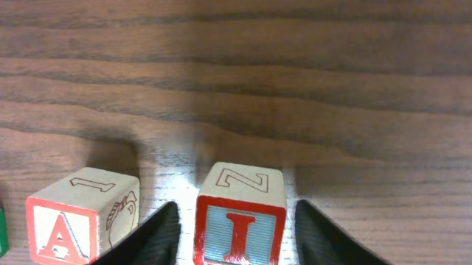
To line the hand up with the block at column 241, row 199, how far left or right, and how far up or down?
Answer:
0.1 inches to the right, 0.7 inches up
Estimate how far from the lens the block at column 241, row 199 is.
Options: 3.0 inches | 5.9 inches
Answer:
3.0 inches
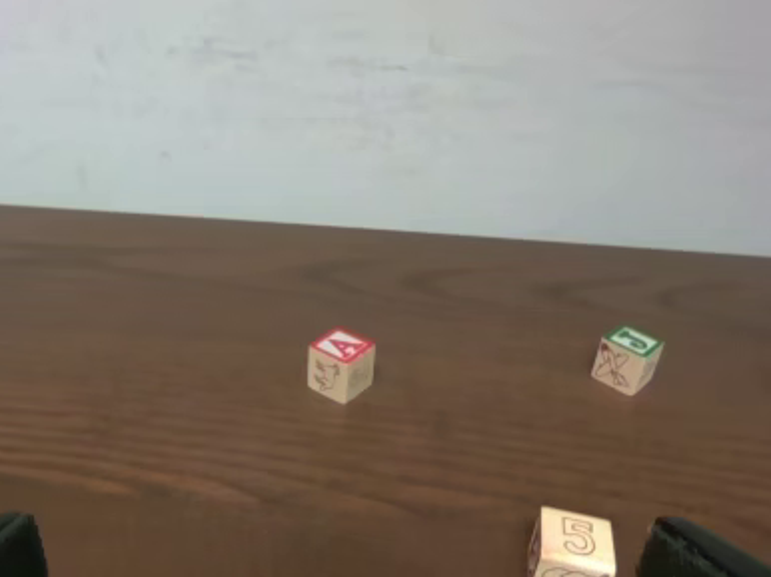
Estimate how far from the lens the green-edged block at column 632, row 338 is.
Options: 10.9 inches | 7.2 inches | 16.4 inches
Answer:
16.4 inches
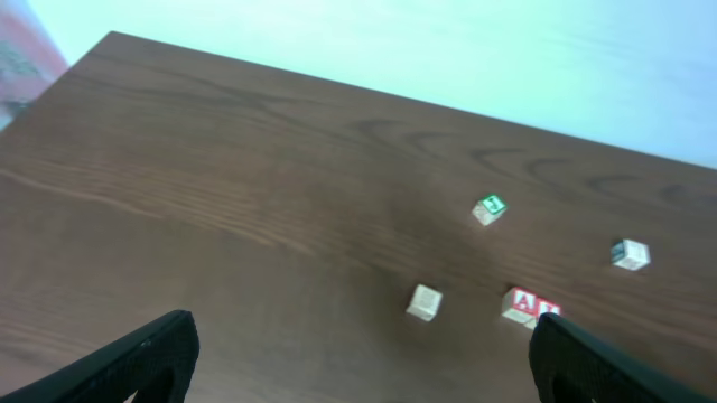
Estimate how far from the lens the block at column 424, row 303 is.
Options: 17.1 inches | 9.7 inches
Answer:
17.1 inches
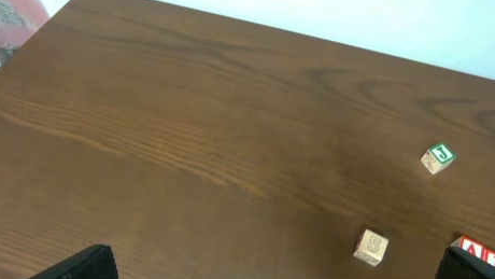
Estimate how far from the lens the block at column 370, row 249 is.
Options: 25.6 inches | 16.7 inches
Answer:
16.7 inches
